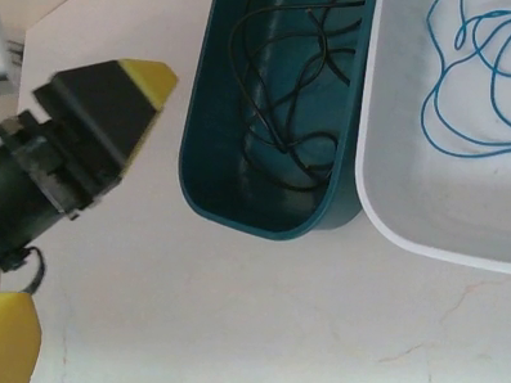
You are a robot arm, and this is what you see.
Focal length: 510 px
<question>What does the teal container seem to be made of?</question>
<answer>Plastic</answer>
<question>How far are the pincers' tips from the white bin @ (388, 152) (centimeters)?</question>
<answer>About 24.4 centimeters</answer>
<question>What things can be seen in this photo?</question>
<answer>A teal container with dark cord in it, a white container with blue cord in it, and a black gripper with yellow tips over a pale surface.</answer>
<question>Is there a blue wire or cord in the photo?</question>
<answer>Yes, there is.</answer>
